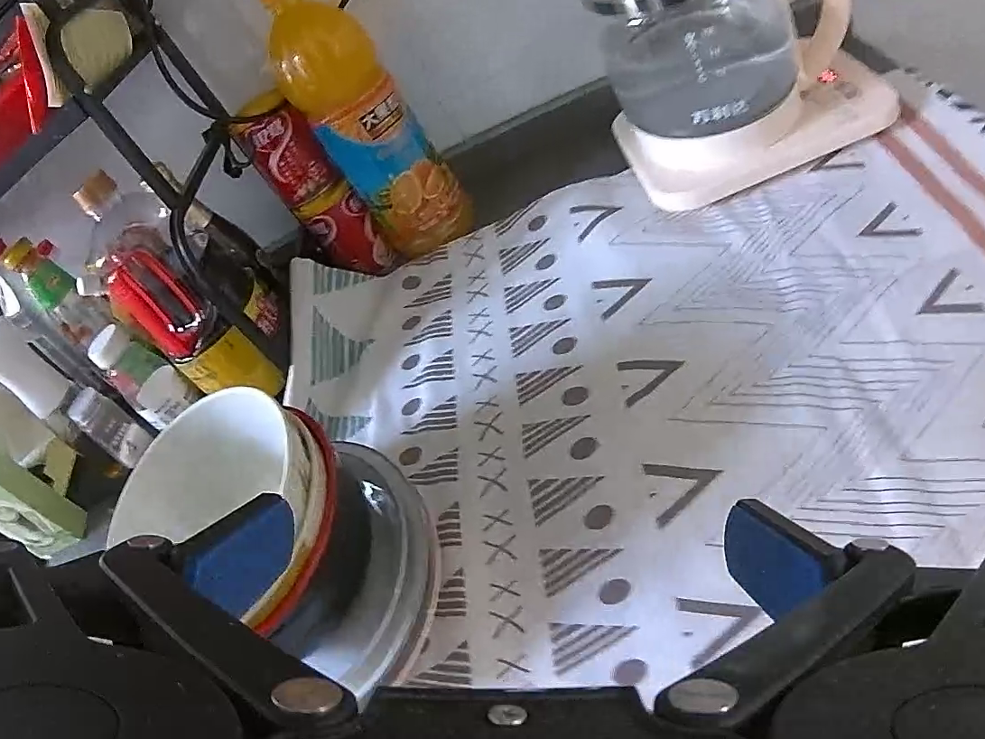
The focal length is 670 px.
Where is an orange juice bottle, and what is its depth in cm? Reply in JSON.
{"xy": [363, 124], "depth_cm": 50.3}
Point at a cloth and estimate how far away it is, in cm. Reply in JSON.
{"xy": [715, 377], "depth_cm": 38.4}
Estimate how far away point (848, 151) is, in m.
0.45
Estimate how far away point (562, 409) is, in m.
0.42
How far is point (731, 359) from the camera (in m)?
0.39
